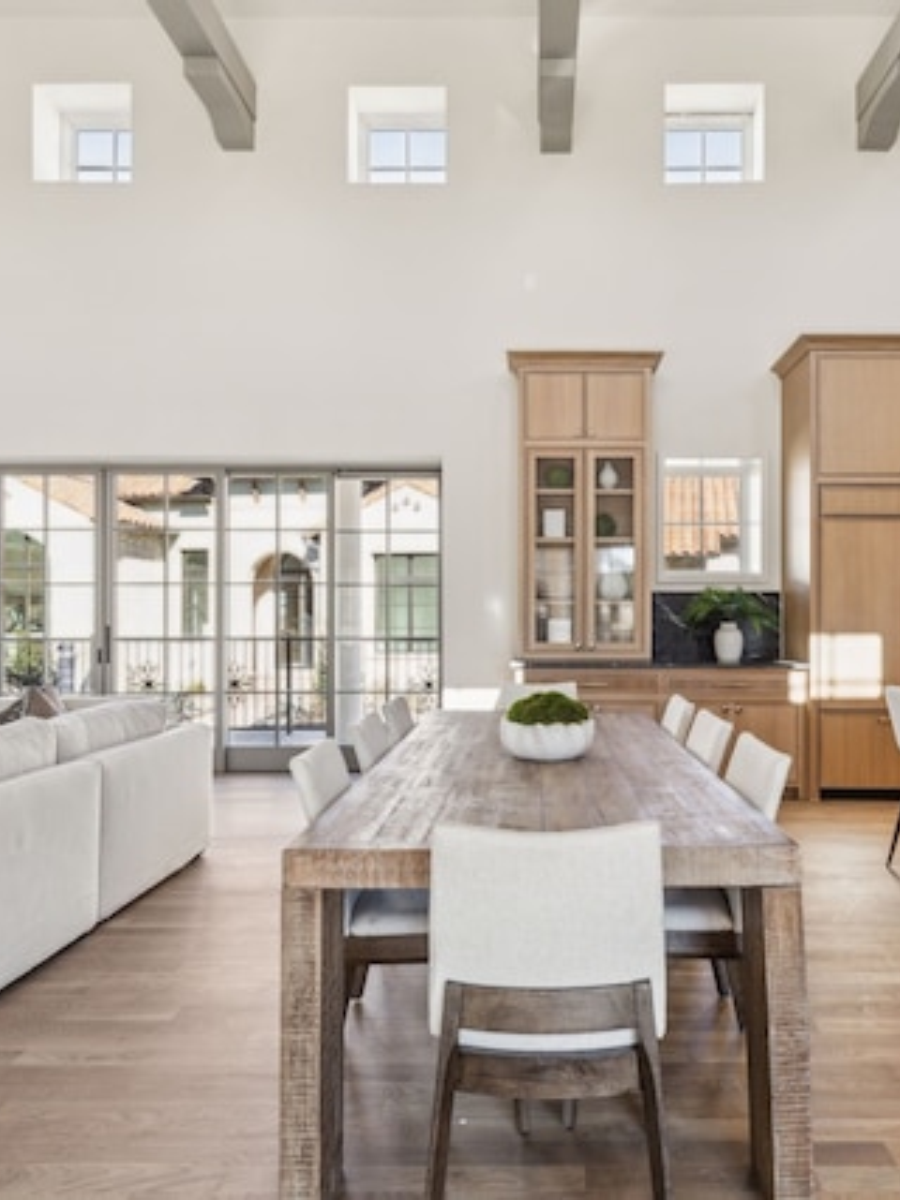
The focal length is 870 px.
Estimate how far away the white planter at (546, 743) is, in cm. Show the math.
Opposite edges: (499, 738), (593, 739)
Actual size: about 27.2 cm
Size in the image = sqrt((593 - 499)^2 + (739 - 738)^2) = 94 px
Depth = focal length * actual size / size in the image = 870 * 27.2 / 94 = 251.7 cm
